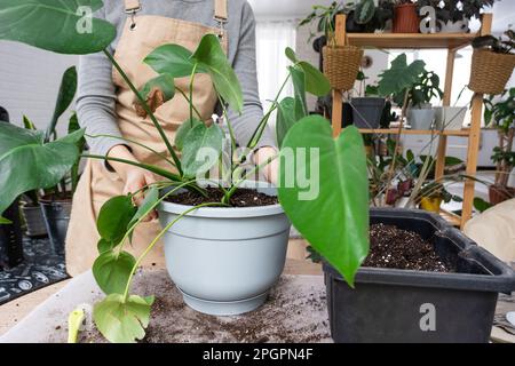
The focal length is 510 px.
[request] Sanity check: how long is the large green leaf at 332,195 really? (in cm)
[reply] 24.3 cm.
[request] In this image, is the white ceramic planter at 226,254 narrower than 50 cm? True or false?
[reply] True.
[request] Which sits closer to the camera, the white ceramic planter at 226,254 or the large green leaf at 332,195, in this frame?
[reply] The large green leaf.
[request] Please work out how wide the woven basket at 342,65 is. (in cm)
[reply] 18.5 cm.
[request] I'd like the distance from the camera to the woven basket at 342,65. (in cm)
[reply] 216.9 cm.
